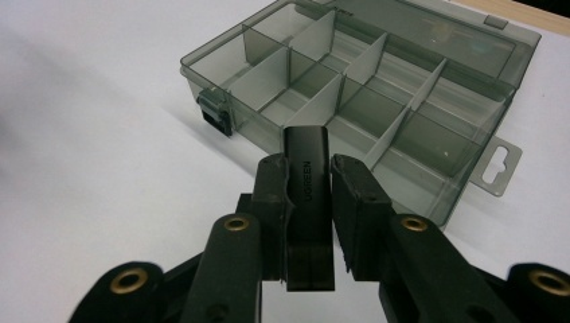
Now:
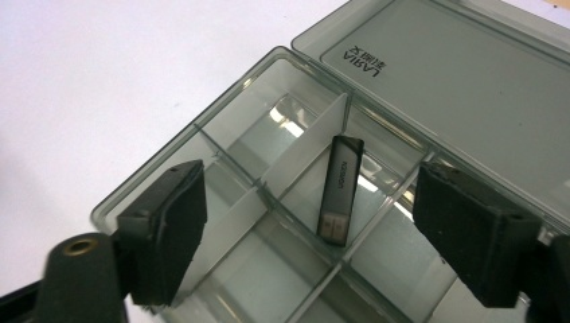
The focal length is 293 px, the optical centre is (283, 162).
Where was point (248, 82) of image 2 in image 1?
[272, 11]
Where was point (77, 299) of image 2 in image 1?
on the gripper
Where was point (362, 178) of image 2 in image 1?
hidden
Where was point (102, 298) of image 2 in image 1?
on the gripper
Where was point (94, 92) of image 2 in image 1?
[149, 33]
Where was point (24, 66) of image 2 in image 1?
[91, 19]
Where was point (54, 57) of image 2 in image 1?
[114, 15]
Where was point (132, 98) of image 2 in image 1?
[179, 37]
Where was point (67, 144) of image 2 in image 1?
[131, 60]
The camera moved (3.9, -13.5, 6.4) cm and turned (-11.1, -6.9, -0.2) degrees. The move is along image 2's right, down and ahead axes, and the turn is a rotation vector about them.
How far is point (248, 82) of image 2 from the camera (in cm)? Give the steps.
Match in image 1: (272, 11)
Lens distortion: small
Corrected for the turn = (272, 11) rotated by (11.1, 6.9, 0.2) degrees = (309, -71)
Parallax in y = -71 - 82 = -153 px
Pixels from centre = -71 - 162 = -233 px
Depth = (focal length * move down - pixels from centre * move ahead) / parallax = (293 * (-13.5) - (-233) * 6.4) / (-153) = (-3955.5 - (-1491.2)) / (-153) = -2464.3 / (-153) = 16.1 cm
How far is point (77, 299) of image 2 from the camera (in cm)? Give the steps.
Match in image 1: it moves with the camera, so can't triangulate
Depth by eye ≈ 5.0 cm
